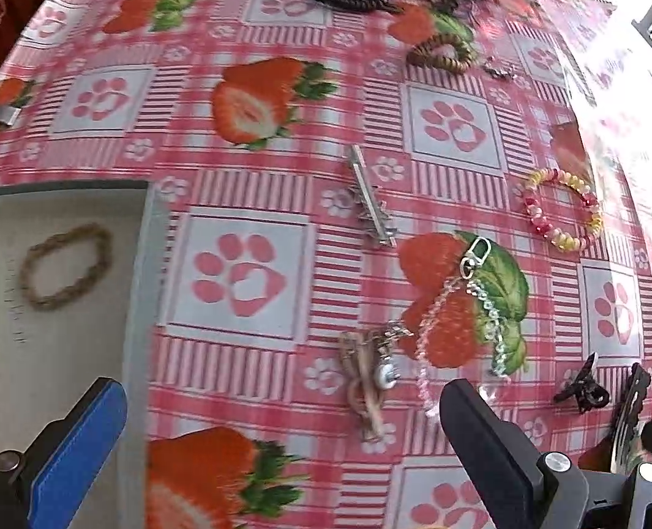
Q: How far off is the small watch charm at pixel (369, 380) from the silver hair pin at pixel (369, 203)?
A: 9.5 cm
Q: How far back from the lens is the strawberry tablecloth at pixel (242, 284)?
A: I'd estimate 19.1 cm.
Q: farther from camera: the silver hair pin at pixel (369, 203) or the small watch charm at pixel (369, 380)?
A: My answer is the silver hair pin.
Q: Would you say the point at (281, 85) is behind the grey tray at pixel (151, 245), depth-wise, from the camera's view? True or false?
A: true
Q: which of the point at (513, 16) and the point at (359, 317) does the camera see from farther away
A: The point at (513, 16), by depth.
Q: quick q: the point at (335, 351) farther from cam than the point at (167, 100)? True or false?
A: false
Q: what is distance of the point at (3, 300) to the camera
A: I'd say 16.4 cm.
